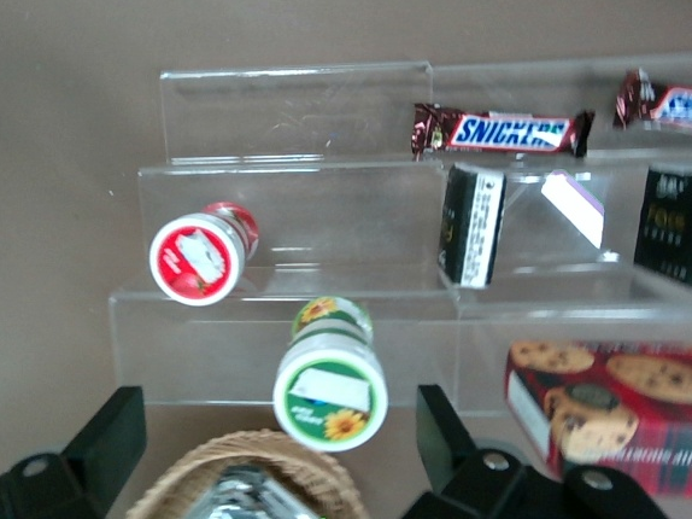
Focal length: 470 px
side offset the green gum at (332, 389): Right 1.9 cm.
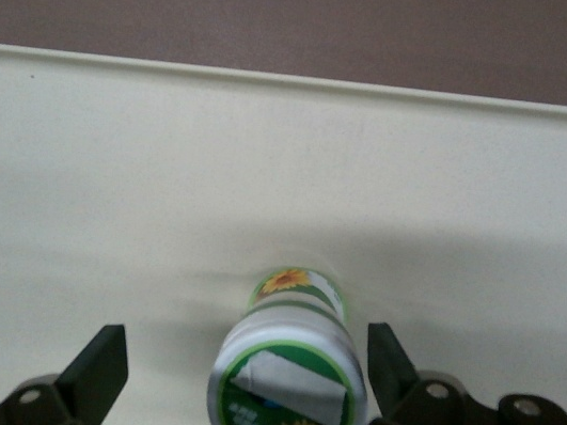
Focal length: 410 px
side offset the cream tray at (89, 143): Left 9.4 cm.
